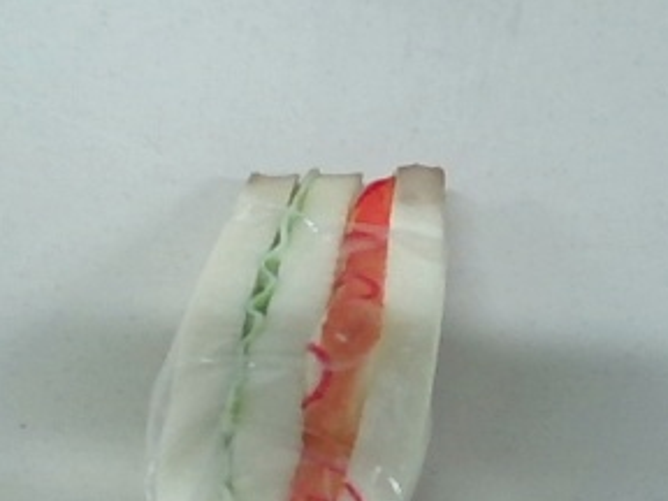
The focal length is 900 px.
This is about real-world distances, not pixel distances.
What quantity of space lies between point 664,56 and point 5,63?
0.161 m

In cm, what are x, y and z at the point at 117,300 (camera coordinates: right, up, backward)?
(-5.4, -1.3, -22.5)

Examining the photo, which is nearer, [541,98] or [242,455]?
[242,455]

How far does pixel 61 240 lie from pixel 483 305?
10.7 cm

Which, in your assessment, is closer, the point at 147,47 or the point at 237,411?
the point at 237,411

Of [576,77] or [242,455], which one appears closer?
[242,455]

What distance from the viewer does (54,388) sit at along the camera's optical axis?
8.88 inches

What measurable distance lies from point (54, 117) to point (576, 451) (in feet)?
0.515

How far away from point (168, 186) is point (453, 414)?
0.303ft

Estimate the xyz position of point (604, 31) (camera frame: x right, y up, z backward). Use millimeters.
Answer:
(67, 54, -227)

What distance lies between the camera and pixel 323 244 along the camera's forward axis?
16.7cm

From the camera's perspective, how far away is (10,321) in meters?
0.224

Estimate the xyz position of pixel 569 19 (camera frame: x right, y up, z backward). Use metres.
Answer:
(0.058, 0.056, -0.226)

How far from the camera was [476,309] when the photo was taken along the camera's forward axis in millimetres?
229

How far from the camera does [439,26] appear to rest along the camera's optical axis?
0.738ft

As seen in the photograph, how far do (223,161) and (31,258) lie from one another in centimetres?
5.3

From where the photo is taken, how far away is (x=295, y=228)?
0.171 metres

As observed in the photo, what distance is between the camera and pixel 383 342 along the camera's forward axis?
0.151m

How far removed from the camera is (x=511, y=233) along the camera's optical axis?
22.9 cm

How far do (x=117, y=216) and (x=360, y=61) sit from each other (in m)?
0.071

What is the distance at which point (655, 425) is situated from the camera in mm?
233
